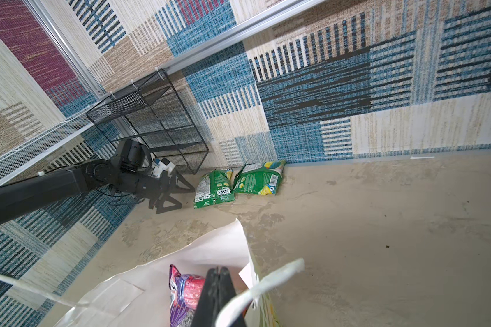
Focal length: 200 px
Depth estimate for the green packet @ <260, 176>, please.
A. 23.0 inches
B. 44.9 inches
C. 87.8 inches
A. 23.0 inches
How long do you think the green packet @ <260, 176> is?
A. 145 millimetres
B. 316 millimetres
A. 145 millimetres
